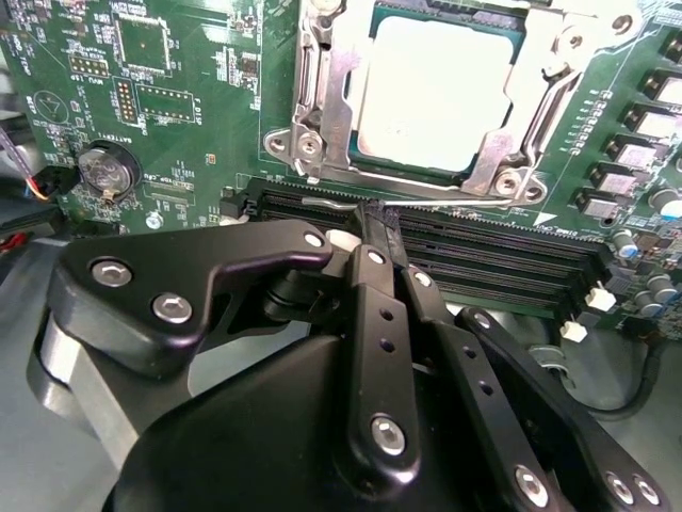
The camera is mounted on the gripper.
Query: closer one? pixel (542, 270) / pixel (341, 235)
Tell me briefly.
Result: Between pixel (542, 270) and pixel (341, 235), the one more in the foreground is pixel (341, 235).
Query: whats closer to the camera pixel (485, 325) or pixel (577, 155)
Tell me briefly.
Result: Between pixel (485, 325) and pixel (577, 155), the lens is nearest to pixel (485, 325).
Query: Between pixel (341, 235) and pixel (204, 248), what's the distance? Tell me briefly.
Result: The Euclidean distance from pixel (341, 235) to pixel (204, 248) measures 4.8cm.
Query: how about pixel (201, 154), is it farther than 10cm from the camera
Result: Yes.
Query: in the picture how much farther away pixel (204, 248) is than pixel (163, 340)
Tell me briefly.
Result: Behind pixel (163, 340), at a greater camera distance, sits pixel (204, 248), by 2.3cm.
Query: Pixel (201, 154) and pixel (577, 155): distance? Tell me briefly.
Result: Pixel (577, 155) lies at a distance from pixel (201, 154) of about 13.3cm.
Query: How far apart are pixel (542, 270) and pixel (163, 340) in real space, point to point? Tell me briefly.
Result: Taking depth into account, pixel (542, 270) and pixel (163, 340) are 15.0cm apart.
